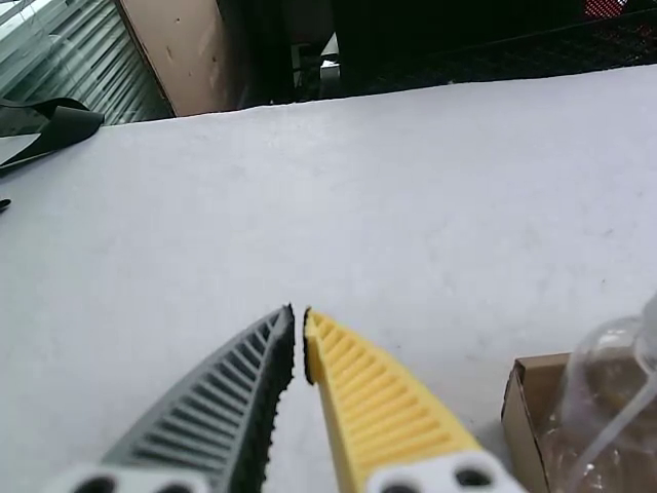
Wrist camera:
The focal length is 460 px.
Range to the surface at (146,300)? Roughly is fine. Around 327 mm
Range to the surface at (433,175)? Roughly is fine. Around 357 mm
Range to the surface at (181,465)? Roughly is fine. Around 82 mm
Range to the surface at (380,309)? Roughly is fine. Around 280 mm
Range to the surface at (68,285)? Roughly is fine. Around 354 mm
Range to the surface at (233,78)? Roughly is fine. Around 1416 mm
